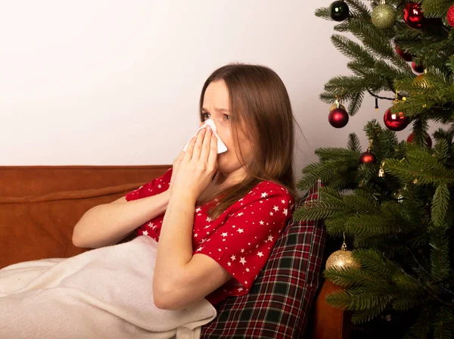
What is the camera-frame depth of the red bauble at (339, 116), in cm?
138.7
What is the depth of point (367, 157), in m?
1.30
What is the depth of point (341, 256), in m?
1.20
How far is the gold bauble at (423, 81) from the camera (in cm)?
100.5
